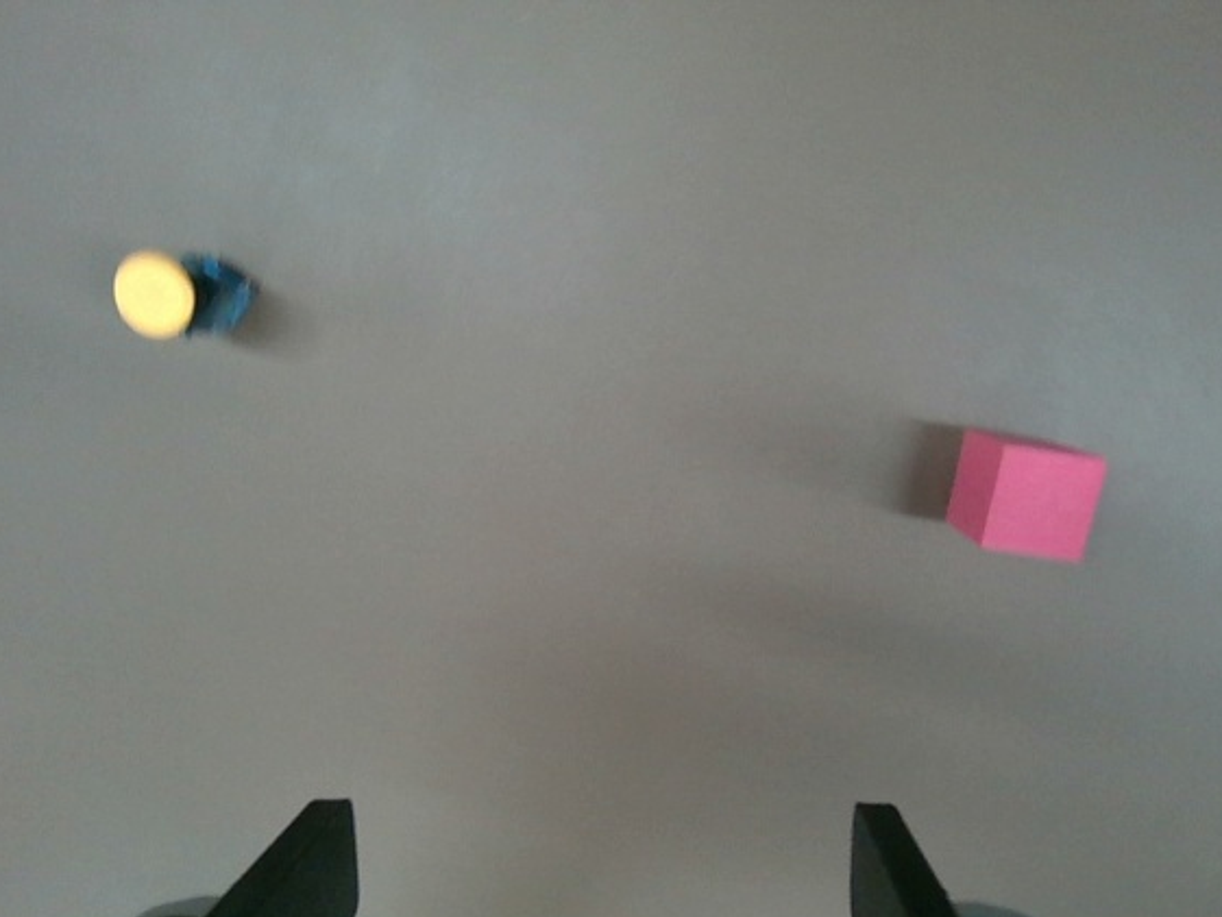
Does the red cube at x=1024, y=495 fit in 10 cm of space side to side? Answer yes or no.
=> yes
